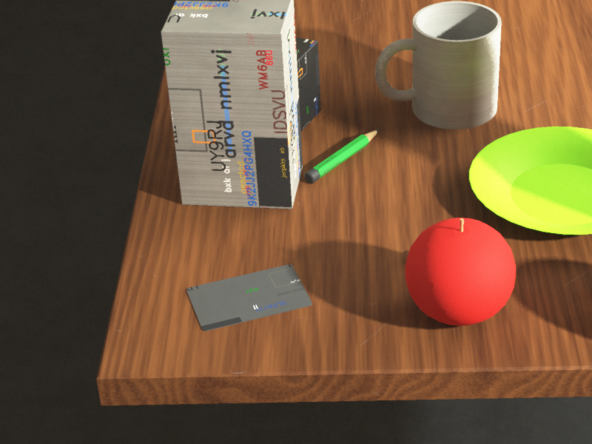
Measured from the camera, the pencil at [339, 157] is 1124 millimeters away.
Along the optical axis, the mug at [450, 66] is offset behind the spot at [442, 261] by 224 millimeters.
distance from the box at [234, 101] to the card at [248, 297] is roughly 158 millimeters
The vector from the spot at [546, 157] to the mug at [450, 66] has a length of 116 millimeters.
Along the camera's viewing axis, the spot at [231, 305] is 979 millimeters out.
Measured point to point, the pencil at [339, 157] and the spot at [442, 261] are 242 millimeters apart.
